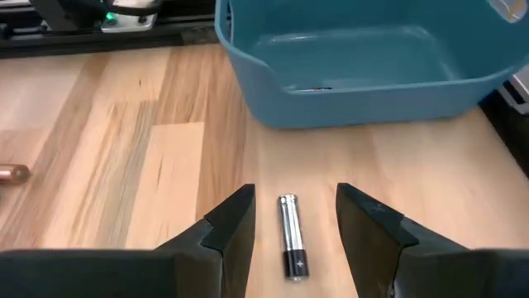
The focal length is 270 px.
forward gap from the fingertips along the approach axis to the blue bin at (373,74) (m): 0.153
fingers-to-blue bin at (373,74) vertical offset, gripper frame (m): 0.035 up
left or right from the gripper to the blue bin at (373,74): right
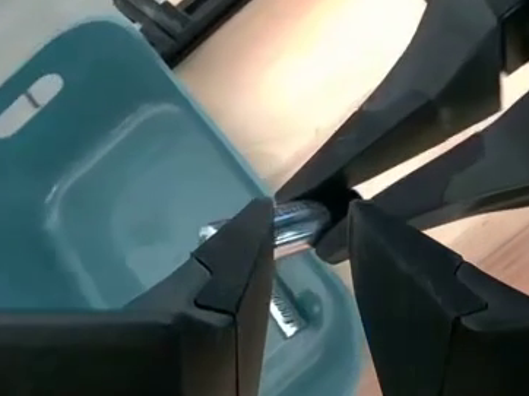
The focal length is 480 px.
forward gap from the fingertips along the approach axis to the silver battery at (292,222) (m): 0.012
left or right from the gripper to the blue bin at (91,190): left
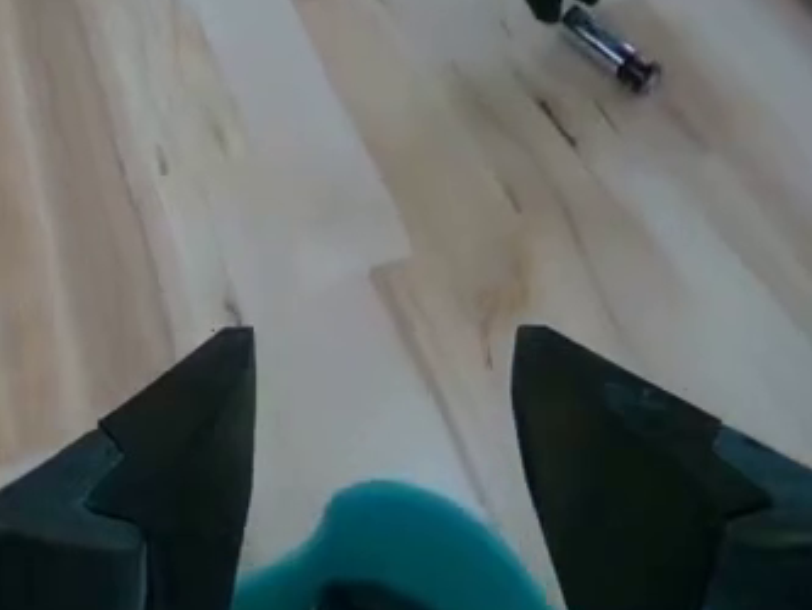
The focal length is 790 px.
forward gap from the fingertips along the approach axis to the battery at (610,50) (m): 0.249
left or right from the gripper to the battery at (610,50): right
